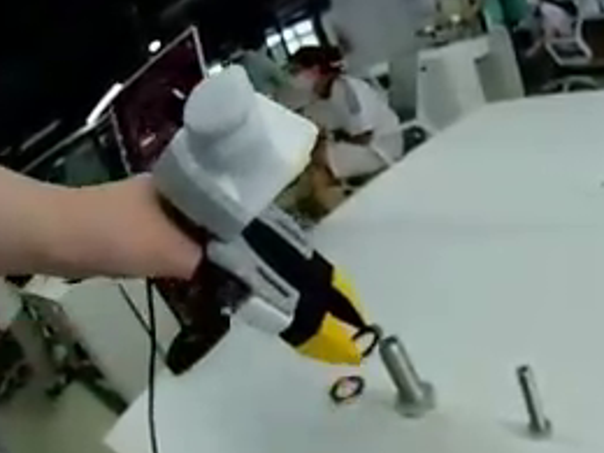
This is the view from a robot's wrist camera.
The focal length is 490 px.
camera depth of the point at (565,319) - 0.371 metres.
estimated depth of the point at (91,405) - 2.860 metres.
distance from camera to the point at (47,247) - 0.264 metres.
